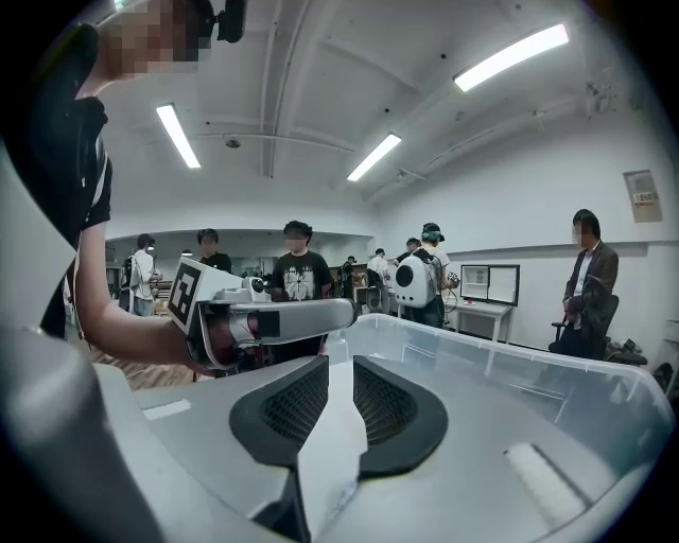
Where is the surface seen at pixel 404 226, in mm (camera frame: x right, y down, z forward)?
(1451, -1055, 3365)

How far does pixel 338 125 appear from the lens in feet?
6.29

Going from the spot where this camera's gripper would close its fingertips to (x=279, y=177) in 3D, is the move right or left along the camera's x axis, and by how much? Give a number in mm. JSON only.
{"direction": "left", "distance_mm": 1302}

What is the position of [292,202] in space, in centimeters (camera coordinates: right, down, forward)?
(-102.7, -154.6, 321.9)

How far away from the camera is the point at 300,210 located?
330.1cm

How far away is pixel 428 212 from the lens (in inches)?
110.19

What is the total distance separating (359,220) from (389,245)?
3.278ft

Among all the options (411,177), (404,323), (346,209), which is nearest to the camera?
(404,323)

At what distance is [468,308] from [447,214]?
1.77 metres

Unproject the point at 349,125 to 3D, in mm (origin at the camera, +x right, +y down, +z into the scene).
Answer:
(147, -2241, 1915)

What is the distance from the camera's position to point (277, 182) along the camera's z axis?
3053 mm

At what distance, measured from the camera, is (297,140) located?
169.5 centimetres

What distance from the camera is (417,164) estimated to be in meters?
2.41

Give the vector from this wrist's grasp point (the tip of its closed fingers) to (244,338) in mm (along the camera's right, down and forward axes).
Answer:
(-70, 0, 7)

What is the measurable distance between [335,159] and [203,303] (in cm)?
346.4

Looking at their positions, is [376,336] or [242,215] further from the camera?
[242,215]

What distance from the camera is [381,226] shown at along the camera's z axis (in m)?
4.06

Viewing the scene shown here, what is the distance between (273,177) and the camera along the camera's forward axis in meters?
2.99

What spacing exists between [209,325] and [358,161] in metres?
3.41

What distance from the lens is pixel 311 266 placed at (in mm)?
1379

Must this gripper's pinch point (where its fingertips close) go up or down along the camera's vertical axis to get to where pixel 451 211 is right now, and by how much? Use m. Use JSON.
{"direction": "up", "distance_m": 1.131}

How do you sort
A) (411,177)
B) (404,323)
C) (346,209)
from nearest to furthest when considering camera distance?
(404,323) < (411,177) < (346,209)

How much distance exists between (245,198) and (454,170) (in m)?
3.96

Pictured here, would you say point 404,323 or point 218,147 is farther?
point 218,147

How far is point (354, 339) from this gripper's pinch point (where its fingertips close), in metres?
0.37

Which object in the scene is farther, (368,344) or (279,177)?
(279,177)

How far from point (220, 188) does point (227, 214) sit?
60.6 cm
